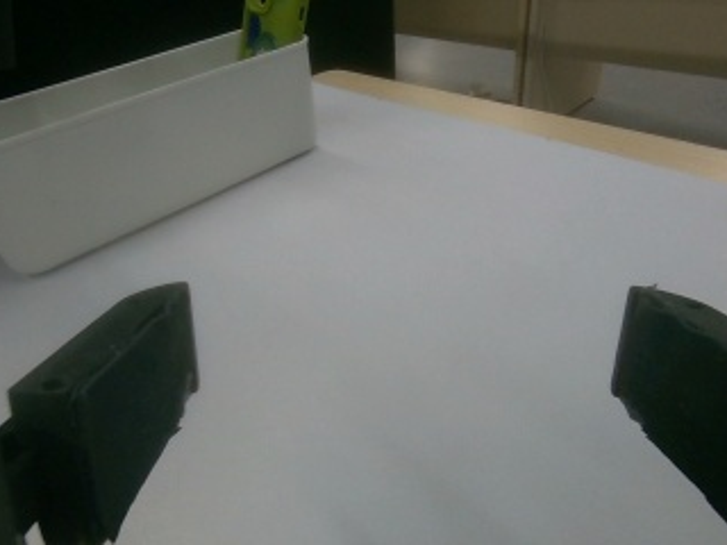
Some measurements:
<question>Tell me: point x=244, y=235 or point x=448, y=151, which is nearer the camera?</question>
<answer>point x=244, y=235</answer>
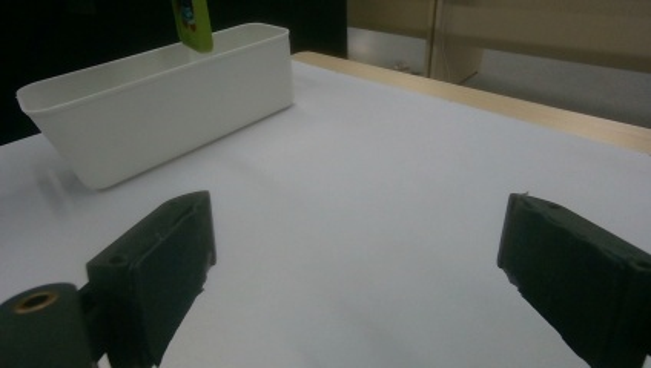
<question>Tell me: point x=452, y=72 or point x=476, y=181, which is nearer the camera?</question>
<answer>point x=476, y=181</answer>
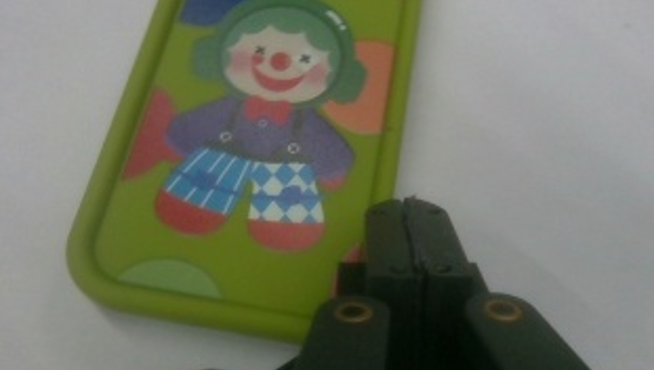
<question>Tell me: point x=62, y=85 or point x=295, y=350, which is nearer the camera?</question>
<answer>point x=295, y=350</answer>
